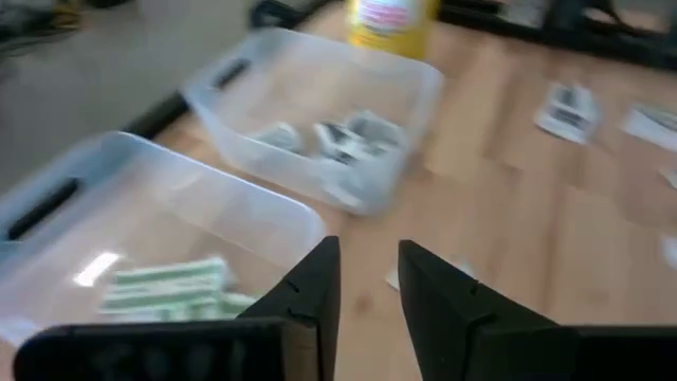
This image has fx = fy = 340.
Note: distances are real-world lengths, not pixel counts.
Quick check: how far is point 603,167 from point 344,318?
303 mm
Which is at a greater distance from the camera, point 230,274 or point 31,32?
point 31,32
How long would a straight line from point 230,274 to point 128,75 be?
2197 mm
